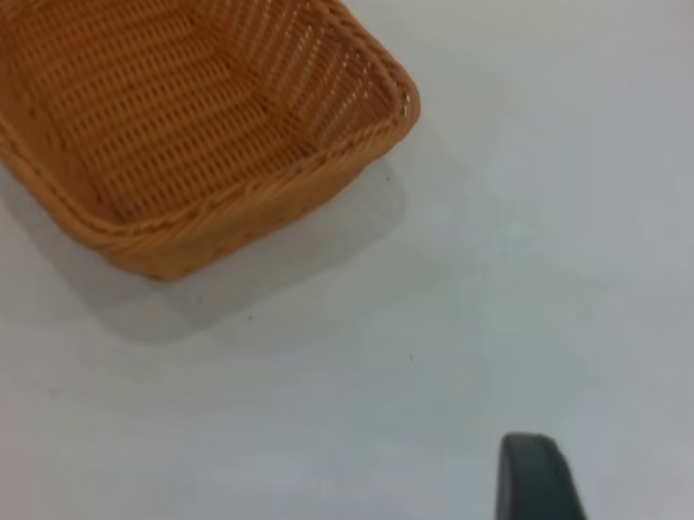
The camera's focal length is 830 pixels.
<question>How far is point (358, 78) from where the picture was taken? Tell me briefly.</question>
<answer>Maybe 18.6 in.</answer>
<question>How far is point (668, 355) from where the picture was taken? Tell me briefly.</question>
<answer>Estimated at 19.1 in.</answer>
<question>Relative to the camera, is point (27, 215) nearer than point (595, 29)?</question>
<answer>Yes.</answer>
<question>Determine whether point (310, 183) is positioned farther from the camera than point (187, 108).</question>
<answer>No.</answer>
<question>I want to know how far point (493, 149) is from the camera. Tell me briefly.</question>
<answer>Estimated at 21.8 in.</answer>
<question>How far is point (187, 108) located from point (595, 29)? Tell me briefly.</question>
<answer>Best guess: 12.2 in.</answer>
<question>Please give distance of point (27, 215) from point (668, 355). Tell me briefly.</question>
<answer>Best guess: 15.1 in.</answer>
